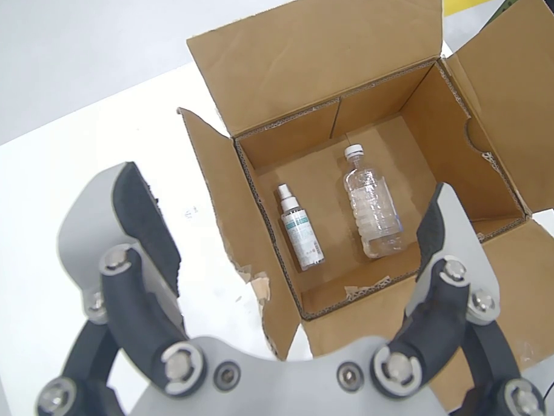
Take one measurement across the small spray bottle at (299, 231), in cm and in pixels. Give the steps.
Physical size ≈ 13.8 cm
Edge pixels: (280, 184), (313, 265)
Size in the image = √((313 − 280)² + (265 − 184)²) = 87 px
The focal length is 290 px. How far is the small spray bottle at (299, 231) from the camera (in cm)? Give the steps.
Depth = focal length × physical size ÷ size in the image = 290 × 13.8 ÷ 87 = 46.0 cm
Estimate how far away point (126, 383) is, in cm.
44.3
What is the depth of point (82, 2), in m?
1.335
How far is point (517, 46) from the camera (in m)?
0.318
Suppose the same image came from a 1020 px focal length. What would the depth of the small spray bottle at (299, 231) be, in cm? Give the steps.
Depth = focal length × physical size ÷ size in the image = 1020 × 13.8 ÷ 87 = 161.8 cm
